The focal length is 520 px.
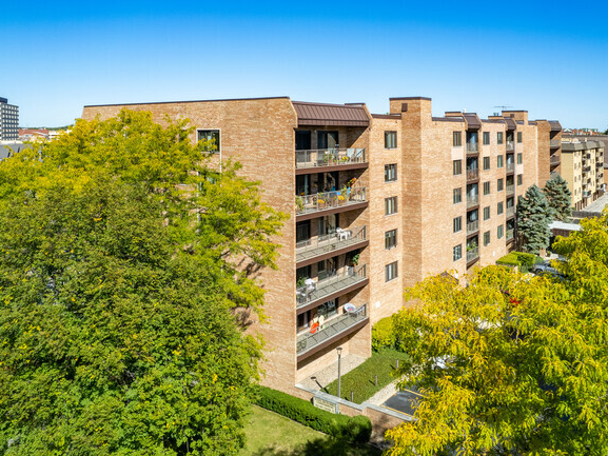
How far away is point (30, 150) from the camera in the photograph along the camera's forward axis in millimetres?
31523

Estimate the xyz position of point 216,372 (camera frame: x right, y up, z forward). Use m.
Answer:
(-3.02, -4.99, 17.91)

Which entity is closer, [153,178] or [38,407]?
[38,407]

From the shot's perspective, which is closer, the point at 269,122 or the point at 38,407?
the point at 38,407

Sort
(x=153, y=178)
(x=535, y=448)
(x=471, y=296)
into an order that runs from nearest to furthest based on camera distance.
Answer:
(x=535, y=448)
(x=471, y=296)
(x=153, y=178)

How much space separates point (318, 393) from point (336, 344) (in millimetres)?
6836

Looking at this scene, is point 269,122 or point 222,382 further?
point 269,122

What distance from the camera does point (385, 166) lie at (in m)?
33.9

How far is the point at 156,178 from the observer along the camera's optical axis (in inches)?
1020

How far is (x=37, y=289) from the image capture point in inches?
695

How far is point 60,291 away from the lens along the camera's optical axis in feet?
58.7

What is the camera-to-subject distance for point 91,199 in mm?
20003

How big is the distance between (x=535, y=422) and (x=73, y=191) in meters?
21.3

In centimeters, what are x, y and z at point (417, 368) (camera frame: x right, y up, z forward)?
(377, -463, 1694)

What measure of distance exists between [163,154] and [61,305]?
1057 cm

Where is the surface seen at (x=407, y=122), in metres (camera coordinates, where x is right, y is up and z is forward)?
(7.11, 7.25, 35.27)

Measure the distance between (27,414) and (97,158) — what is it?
15329mm

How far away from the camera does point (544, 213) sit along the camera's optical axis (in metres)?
54.1

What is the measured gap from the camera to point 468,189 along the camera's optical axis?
45829 mm

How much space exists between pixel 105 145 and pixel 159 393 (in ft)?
53.8

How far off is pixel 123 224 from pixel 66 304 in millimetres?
3345

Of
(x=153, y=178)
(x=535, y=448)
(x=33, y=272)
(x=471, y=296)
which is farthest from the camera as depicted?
(x=153, y=178)

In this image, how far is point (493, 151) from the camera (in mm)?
48605
